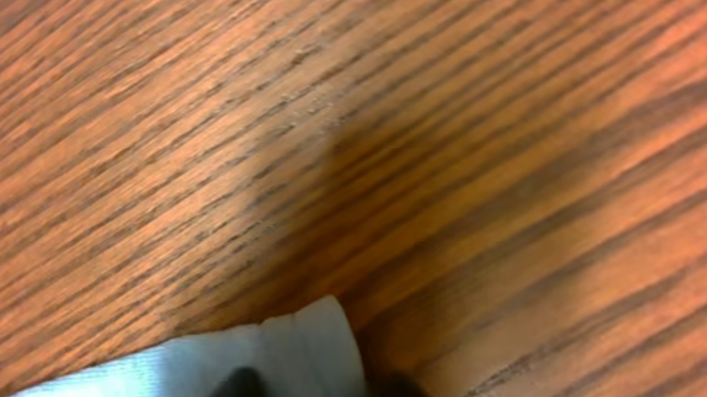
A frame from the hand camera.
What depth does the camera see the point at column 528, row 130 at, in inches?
About 3.7 in from the camera.
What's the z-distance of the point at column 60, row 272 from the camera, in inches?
3.7 in or so.
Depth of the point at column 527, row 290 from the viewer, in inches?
3.8 in or so.
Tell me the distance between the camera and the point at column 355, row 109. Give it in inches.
Roughly 3.7 in.
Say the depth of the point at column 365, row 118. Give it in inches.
About 3.7 in from the camera.
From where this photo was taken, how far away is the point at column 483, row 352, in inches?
About 3.8 in.
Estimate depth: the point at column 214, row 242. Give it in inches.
3.7 in from the camera.
